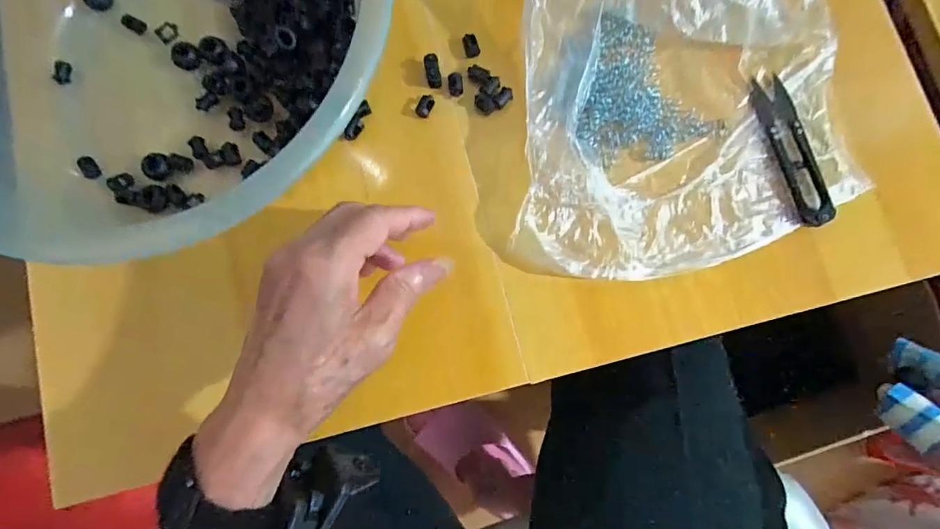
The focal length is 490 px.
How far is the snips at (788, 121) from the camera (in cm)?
31.0
